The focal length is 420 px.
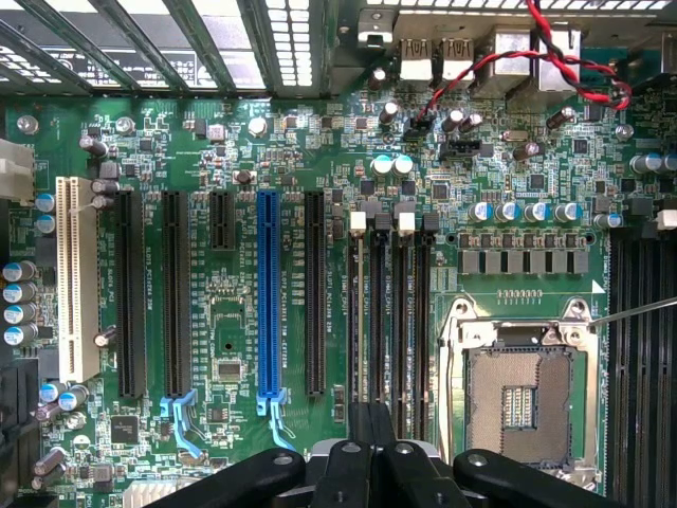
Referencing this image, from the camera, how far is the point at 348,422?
19.3 centimetres

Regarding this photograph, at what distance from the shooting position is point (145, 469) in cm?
19.1

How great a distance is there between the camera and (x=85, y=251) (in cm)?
17.7

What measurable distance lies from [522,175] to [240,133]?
0.434 ft

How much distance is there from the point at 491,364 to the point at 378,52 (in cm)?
15.0

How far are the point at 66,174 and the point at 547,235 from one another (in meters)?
0.223

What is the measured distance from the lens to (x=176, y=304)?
0.188m

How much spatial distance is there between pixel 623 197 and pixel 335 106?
0.472 feet

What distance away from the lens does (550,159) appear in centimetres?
19.6

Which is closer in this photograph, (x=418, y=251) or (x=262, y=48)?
(x=262, y=48)

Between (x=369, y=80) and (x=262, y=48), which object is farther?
(x=369, y=80)

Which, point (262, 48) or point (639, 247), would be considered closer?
point (262, 48)

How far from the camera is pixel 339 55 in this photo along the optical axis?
181 millimetres

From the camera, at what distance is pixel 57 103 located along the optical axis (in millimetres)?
184

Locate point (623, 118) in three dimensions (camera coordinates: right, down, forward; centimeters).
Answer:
(13.7, -6.7, 19.7)

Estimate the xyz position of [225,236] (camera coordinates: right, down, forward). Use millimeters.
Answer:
(-49, -10, 183)

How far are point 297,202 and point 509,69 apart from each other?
4.08 inches

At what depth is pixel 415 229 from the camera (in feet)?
0.623

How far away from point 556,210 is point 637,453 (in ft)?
0.410

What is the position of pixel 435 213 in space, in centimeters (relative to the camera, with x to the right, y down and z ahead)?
(4.1, -1.9, 17.5)

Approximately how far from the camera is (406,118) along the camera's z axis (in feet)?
0.628
